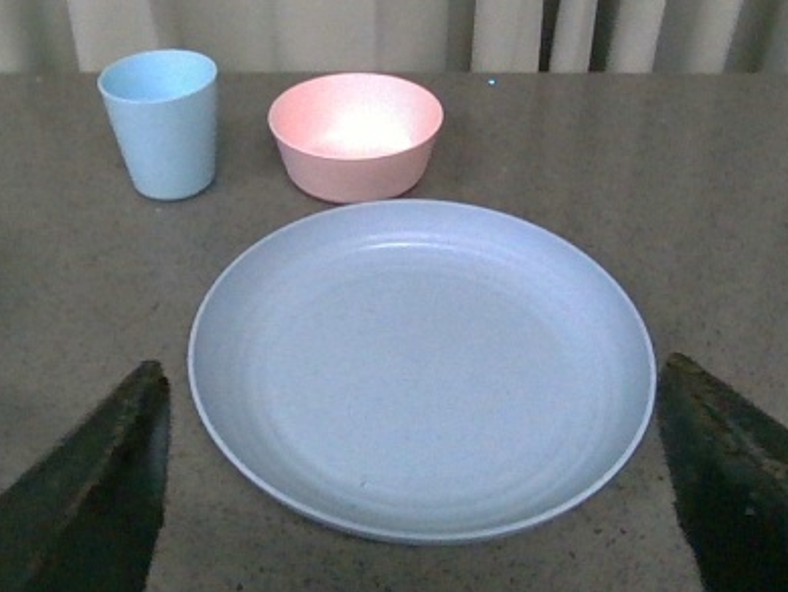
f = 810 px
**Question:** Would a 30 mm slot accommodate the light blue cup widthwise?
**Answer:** no

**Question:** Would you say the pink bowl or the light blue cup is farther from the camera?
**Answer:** pink bowl

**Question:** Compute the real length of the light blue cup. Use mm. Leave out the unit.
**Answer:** 101

